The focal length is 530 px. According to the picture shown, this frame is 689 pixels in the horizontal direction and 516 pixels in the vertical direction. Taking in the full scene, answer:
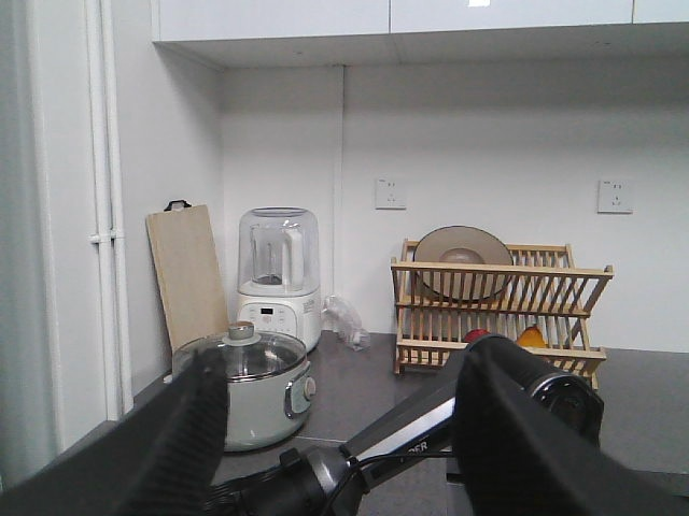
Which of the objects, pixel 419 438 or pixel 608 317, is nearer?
pixel 419 438

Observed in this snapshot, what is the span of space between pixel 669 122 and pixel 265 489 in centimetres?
129.9

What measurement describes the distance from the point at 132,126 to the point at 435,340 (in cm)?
82.0

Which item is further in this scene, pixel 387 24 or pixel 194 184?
pixel 194 184

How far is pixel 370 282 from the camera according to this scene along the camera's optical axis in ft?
4.866

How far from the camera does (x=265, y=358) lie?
36.72 inches

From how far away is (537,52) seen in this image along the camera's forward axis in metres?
1.227

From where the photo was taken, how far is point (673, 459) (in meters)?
0.866

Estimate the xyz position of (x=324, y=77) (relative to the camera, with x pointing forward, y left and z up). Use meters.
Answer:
(1.427, 0.055, 0.426)

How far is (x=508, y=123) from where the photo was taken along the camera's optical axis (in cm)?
135.7

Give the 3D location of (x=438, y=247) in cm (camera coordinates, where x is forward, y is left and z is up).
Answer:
(137.6, -24.3, -2.9)

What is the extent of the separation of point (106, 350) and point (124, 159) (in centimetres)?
36.1

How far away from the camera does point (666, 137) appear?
1.291m

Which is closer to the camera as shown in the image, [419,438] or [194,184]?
[419,438]

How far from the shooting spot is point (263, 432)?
87.1cm

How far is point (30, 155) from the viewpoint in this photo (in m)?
0.797

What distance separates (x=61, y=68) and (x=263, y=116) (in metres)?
0.659

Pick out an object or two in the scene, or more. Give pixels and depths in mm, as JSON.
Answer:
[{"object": "wooden dish rack", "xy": [501, 306], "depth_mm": 1223}, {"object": "pot", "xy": [253, 388], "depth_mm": 865}, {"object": "blender", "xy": [278, 263], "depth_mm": 1319}]
